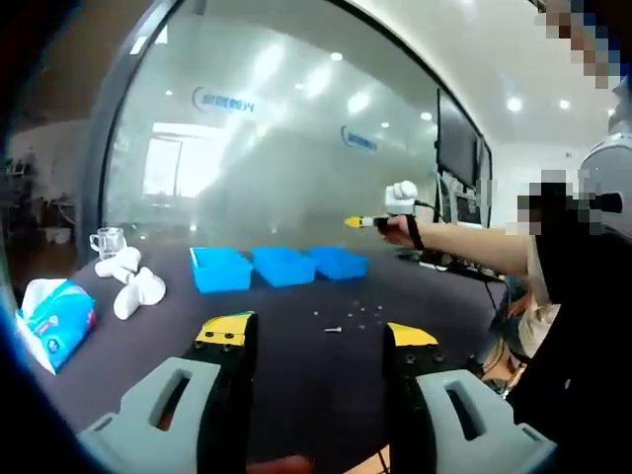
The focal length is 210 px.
the spot at pixel [420, 130] to the dark table located at [296, 385] dist	61.6 inches.
distance camera to the dark table located at [296, 385]	7.0 inches.
greater camera distance (the spot at pixel [461, 325], the spot at pixel [420, 130])	The spot at pixel [420, 130].
